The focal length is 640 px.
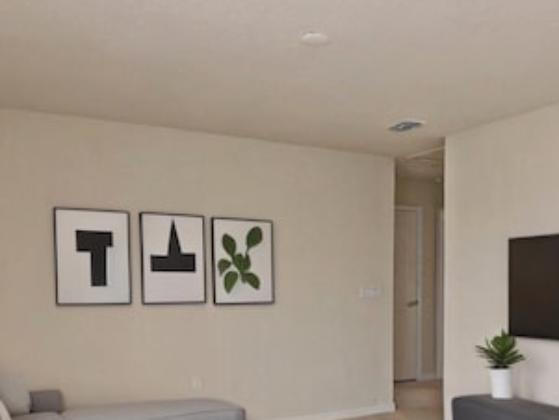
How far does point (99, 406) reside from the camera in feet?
16.0

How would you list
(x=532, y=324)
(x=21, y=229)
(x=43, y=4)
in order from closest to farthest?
(x=43, y=4), (x=532, y=324), (x=21, y=229)

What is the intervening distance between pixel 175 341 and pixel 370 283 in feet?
6.66

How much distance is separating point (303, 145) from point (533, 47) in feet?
9.96

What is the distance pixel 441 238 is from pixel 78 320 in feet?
16.1

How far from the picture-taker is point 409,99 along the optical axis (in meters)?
4.34

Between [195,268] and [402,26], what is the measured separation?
3102mm

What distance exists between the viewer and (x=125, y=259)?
5.31 m

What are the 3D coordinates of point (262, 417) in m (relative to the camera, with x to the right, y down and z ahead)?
(-0.14, 1.88, 5.70)

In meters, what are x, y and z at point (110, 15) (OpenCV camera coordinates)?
(-0.76, -0.89, 3.18)

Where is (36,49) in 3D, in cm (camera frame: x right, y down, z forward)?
(-129, -85, 373)

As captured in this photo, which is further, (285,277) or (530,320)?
(285,277)

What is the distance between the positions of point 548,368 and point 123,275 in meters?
3.34

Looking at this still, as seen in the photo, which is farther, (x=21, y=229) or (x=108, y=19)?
(x=21, y=229)

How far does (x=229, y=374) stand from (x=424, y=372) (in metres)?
3.49

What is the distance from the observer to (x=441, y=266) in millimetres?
8363

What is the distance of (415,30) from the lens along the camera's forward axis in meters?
3.14

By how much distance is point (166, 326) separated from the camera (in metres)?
5.43

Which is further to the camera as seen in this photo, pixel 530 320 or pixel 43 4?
pixel 530 320

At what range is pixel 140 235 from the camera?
17.7 feet

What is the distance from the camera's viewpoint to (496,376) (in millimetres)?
4300

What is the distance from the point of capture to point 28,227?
16.7ft

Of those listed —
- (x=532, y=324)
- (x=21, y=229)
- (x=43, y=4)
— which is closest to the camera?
(x=43, y=4)
